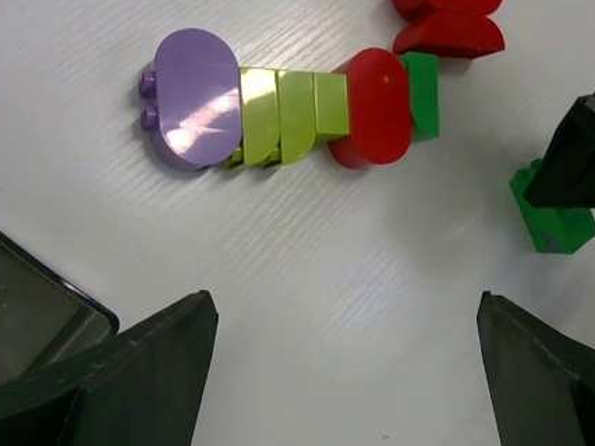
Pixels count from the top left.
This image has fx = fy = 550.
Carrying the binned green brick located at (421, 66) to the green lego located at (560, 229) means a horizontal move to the right in the frame.
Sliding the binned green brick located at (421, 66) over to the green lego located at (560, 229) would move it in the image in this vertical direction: down.
